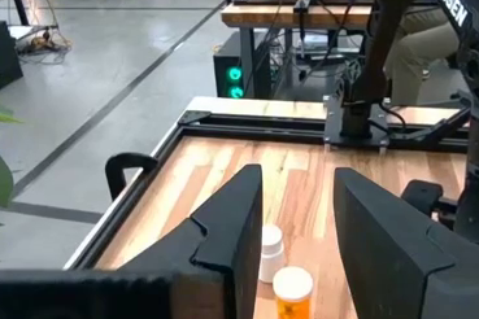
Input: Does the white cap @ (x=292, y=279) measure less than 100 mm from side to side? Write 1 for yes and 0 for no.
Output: 1
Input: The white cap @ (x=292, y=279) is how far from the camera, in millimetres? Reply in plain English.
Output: The camera's distance to the white cap @ (x=292, y=279) comes out to 487 mm.
